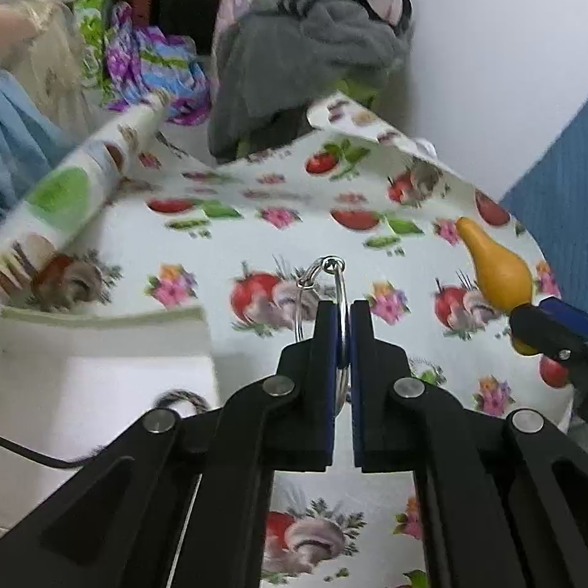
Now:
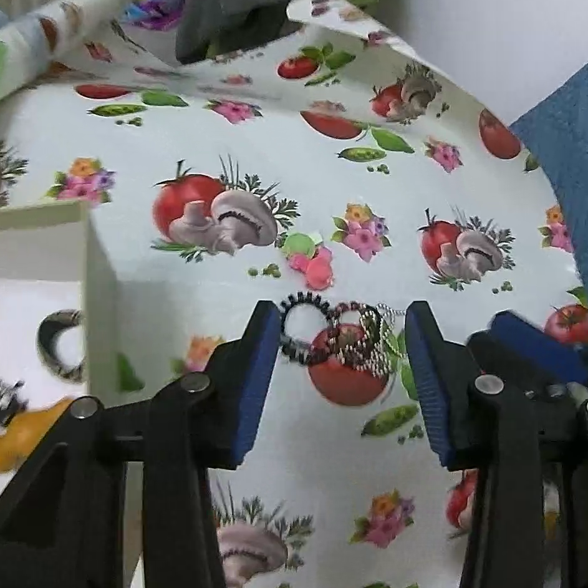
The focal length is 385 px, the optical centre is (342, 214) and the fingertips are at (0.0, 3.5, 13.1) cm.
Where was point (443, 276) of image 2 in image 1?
[453, 329]
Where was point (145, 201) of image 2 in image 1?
[223, 294]
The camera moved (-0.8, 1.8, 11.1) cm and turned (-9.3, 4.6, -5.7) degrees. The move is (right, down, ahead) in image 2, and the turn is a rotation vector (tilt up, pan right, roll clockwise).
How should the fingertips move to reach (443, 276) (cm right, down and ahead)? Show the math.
Match in image 1: (453, 329)
Lens distortion: too large to triangulate
Estimated depth ≈ 35.8 cm
Right of the camera ≈ 9.7 cm
Down from the camera ≈ 6.0 cm
From the fingertips = (right, down, depth) − fingertips = (9.7, 6.0, 35.8) − (0.0, 3.5, 13.1) = (9.7, 2.5, 22.7) cm
Would the fingertips close on that exact spot? no
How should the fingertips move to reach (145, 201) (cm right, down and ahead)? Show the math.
Match in image 1: (223, 294)
Lens distortion: too large to triangulate
Estimated depth ≈ 26.8 cm
Right of the camera ≈ -15.1 cm
Down from the camera ≈ -1.0 cm
From the fingertips = (right, down, depth) − fingertips = (-15.1, -1.0, 26.8) − (0.0, 3.5, 13.1) = (-15.1, -4.5, 13.7) cm
Would the fingertips close on that exact spot? no
